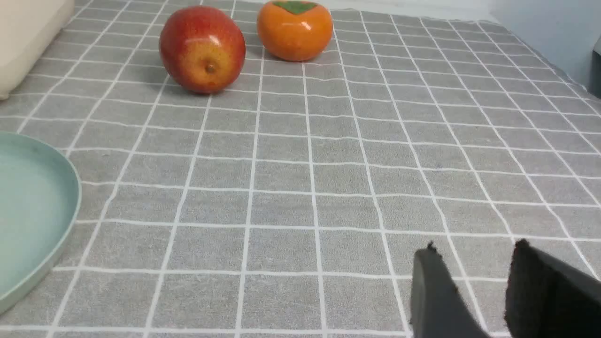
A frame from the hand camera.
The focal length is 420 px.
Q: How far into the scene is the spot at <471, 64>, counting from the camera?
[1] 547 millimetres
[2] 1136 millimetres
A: [1]
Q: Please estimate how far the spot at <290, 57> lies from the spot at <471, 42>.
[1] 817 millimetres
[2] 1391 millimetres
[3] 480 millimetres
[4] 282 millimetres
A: [4]
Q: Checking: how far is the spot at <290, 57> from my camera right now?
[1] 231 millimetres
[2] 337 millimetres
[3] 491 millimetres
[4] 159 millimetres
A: [3]
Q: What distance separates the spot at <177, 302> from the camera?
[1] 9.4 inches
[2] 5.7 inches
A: [1]
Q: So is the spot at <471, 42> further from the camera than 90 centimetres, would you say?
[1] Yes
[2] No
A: [2]
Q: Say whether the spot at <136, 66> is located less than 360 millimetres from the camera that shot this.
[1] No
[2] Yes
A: [1]
